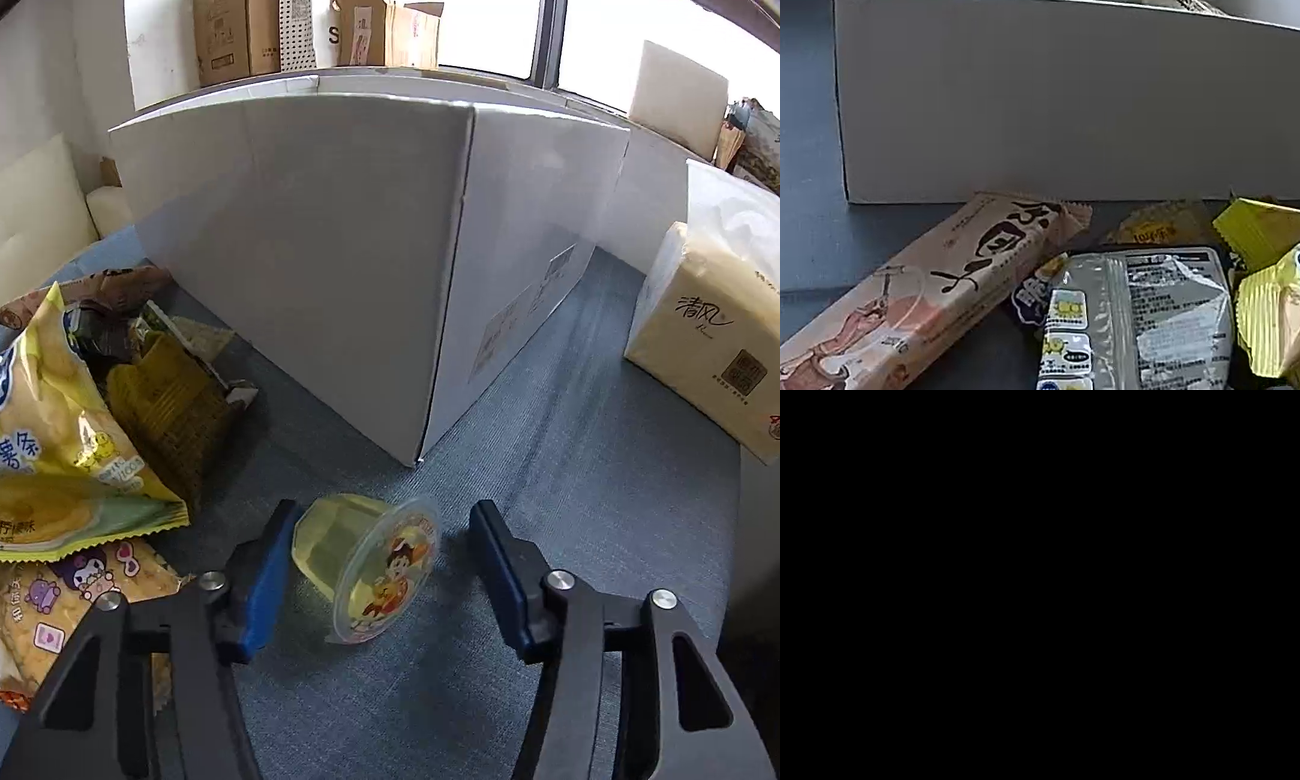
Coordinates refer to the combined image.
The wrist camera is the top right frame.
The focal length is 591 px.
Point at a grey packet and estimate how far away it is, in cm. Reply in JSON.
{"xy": [1134, 354], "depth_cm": 21.1}
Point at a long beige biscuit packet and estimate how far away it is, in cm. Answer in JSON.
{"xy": [904, 325], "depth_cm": 21.2}
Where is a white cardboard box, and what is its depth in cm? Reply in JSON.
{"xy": [1096, 95], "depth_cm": 26.0}
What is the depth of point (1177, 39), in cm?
24.0
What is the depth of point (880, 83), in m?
0.24
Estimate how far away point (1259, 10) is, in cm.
38.7
